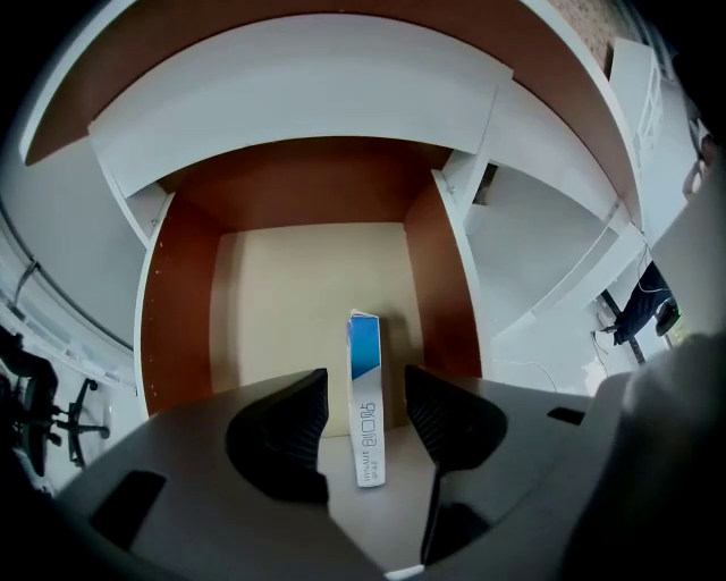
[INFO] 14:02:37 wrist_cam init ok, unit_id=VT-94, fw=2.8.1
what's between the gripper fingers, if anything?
a slim white and blue box
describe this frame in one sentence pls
A wrist-camera view of a gripper with black fingers at a slim white and blue box, in front of an open white cabinet compartment with reddish-brown inner walls.
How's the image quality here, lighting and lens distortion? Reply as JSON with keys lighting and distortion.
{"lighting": "adequate, indoor", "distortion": "strong fisheye"}
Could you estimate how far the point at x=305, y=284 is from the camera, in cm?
20.3 centimeters
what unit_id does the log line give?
VT-94
